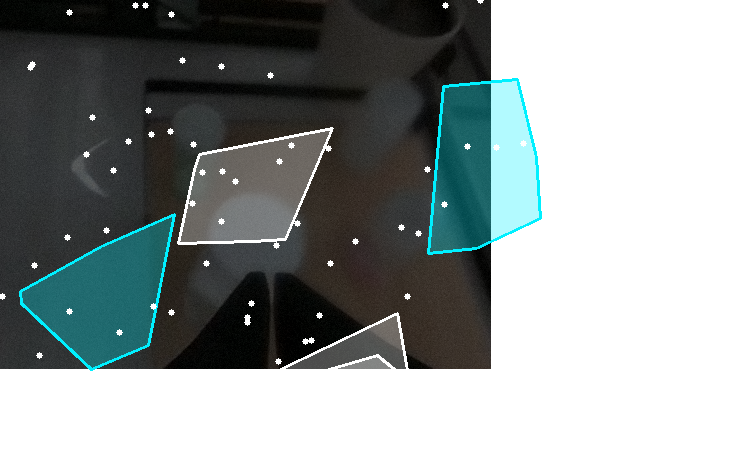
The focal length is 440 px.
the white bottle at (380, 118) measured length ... 0.065 m
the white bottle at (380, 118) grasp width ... 0.034 m
